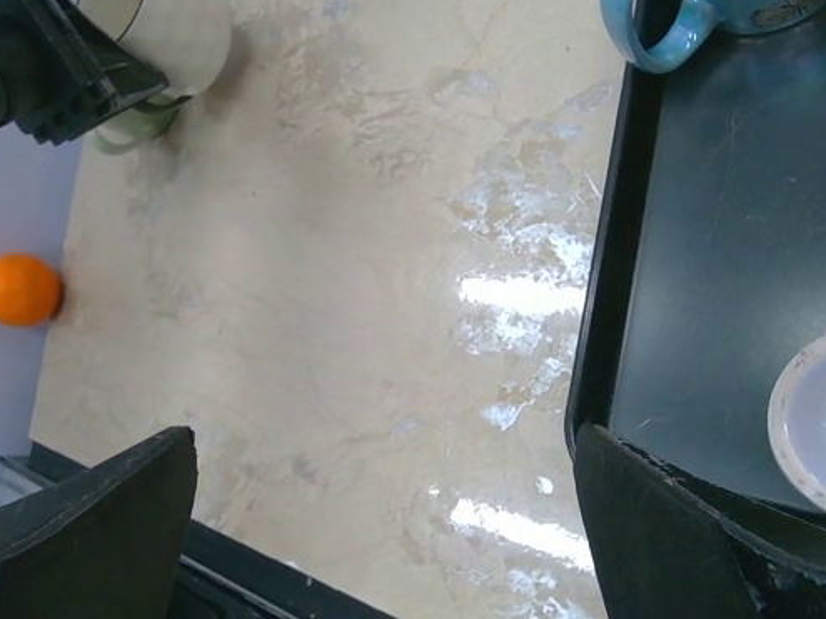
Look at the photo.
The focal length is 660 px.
Operator: Which sideways direction, right or left, would bring the gripper nearer to the white ceramic mug at column 147, row 5 as the camera sees it?
Robot: left
Operator: Sweeping your eyes across the image from right to left, which do you reach first, the handle at column 684, row 34 or the white ceramic mug at column 147, row 5?
Robot: the handle
Operator: Suppose a half-photo thumbnail must exclude the handle at column 684, row 34. Which half, left or right, should it show?
Robot: left
Operator: Is the pixel column number of the black plastic tray at column 751, row 152 lower than that of the image's centre column?
Robot: no
